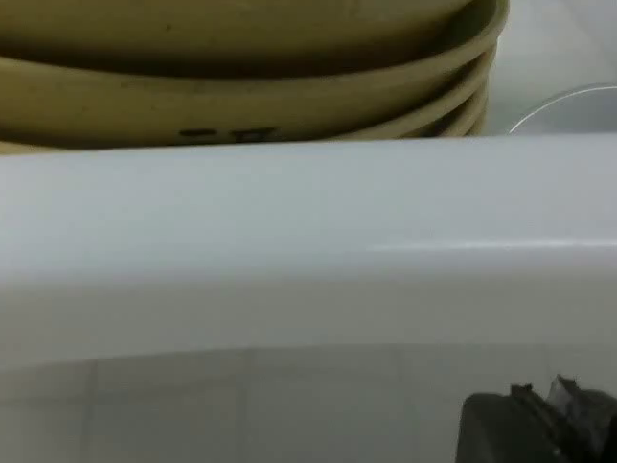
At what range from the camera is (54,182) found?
0.393 ft

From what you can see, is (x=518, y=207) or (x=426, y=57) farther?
(x=426, y=57)

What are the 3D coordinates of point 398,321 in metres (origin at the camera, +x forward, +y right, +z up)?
(0.116, 0.012, -0.012)

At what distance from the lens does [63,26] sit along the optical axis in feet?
0.465

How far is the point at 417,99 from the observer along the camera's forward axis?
183mm

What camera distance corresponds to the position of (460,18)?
19.5 cm

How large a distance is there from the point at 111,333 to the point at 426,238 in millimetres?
43

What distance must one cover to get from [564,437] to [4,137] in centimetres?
10.5

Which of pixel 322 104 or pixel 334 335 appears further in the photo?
pixel 322 104

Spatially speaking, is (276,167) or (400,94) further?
(400,94)

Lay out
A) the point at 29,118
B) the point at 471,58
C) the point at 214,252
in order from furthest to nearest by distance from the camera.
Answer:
the point at 471,58
the point at 29,118
the point at 214,252

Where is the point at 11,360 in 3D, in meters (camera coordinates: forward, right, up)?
(0.114, -0.040, -0.018)

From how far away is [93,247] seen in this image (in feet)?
0.360

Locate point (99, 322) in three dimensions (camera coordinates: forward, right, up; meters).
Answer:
(0.111, -0.027, -0.012)

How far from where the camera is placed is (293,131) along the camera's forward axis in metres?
0.164

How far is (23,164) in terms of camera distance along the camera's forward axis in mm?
123

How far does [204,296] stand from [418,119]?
3.39 inches

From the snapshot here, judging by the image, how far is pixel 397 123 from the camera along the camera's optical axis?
17.7 cm

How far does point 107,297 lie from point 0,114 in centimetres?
5.7

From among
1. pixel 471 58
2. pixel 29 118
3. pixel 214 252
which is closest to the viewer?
pixel 214 252

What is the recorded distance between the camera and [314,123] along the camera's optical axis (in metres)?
0.165

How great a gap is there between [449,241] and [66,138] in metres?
0.075
